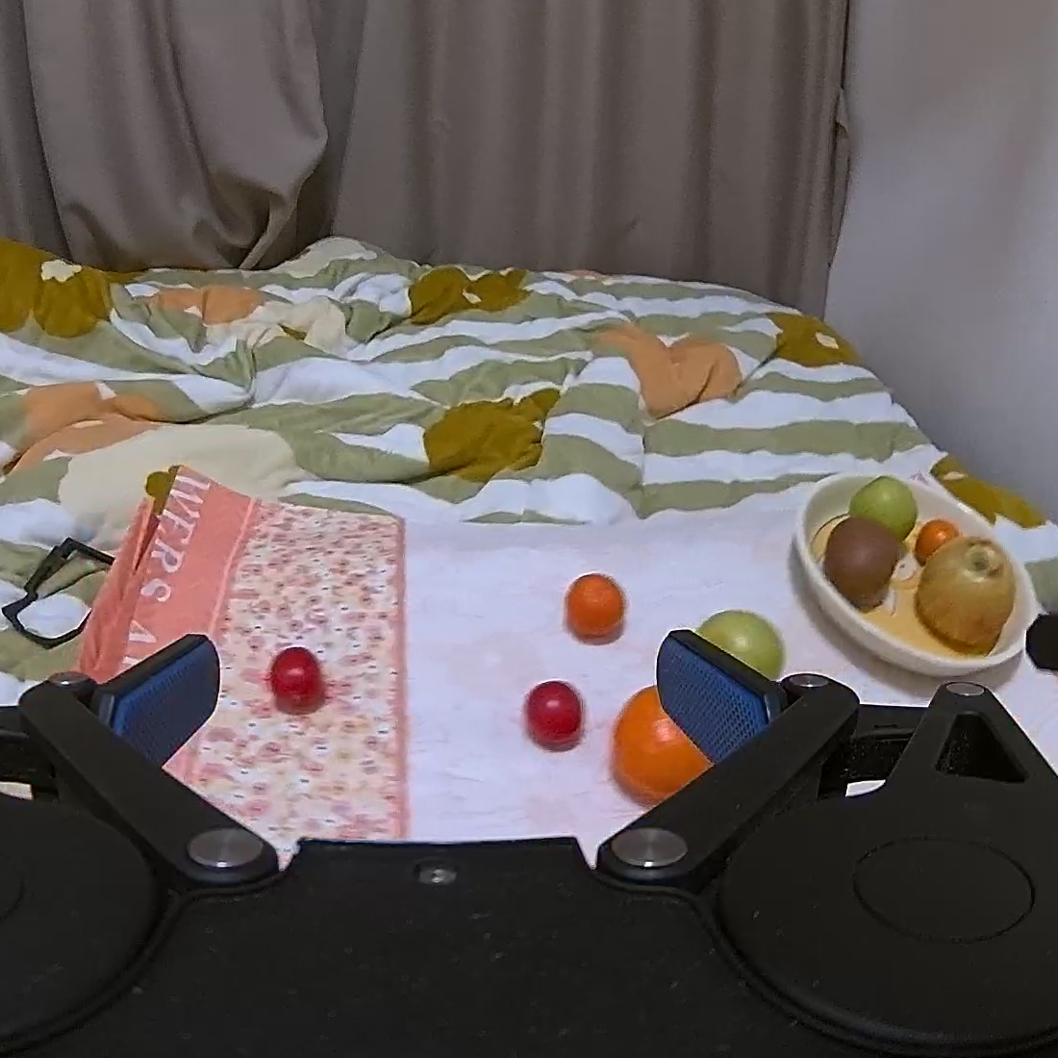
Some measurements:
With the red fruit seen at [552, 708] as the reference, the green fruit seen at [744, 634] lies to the right in the picture.
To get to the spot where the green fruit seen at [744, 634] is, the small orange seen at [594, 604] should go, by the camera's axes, 7.3 cm right, 1.1 cm down and 5.0 cm back.
